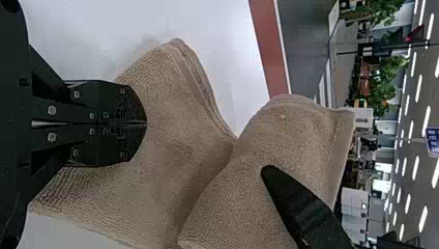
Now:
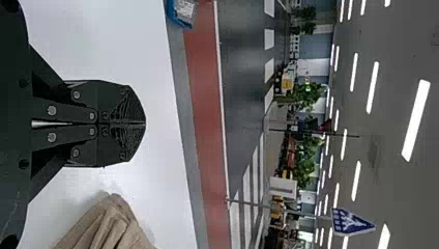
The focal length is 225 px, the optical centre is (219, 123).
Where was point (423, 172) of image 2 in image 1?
out of view
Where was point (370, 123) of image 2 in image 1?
out of view
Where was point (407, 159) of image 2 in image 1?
out of view
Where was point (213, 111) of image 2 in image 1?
[271, 36]
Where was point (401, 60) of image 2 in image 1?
out of view
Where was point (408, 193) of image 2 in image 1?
out of view
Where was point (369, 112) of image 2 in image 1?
out of view
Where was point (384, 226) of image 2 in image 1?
out of view
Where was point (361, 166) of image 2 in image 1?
out of view
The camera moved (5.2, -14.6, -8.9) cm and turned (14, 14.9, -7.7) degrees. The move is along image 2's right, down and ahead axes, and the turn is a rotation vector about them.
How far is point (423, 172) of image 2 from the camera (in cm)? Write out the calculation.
In image 1: out of view, so can't triangulate
Estimated depth ≈ 309.4 cm
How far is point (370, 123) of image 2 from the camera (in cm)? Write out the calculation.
In image 1: out of view, so can't triangulate
Estimated depth ≈ 564.2 cm
